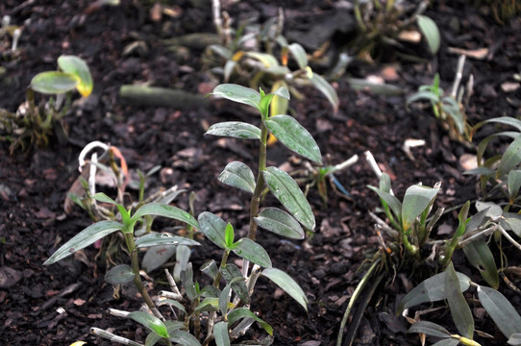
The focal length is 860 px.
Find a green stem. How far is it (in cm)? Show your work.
Location: (259, 183)
Edge pixels: (252, 239), (263, 123)
Apparent span = √((263 − 252)² + (239 − 123)²) = 117 px
Physical span ≈ 10.1 cm
Distance from the camera = focal length × physical span / apparent span = 860 × 10.1 / 117 = 74.2 cm
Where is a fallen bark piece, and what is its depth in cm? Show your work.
Location: (160, 97)
Edge pixels: (119, 93), (208, 101)
Apparent span = √((208 − 119)² + (101 − 93)²) = 89 px
Physical span ≈ 10.8 cm
Distance from the camera = focal length × physical span / apparent span = 860 × 10.8 / 89 = 104.4 cm
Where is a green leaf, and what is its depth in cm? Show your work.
Location: (85, 239)
Edge pixels: (43, 263), (118, 222)
Apparent span = √((118 − 43)² + (263 − 222)²) = 85 px
Physical span ≈ 7.1 cm
Distance from the camera = focal length × physical span / apparent span = 860 × 7.1 / 85 = 71.8 cm
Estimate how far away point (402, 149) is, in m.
0.98
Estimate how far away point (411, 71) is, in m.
1.11
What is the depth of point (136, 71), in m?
1.07
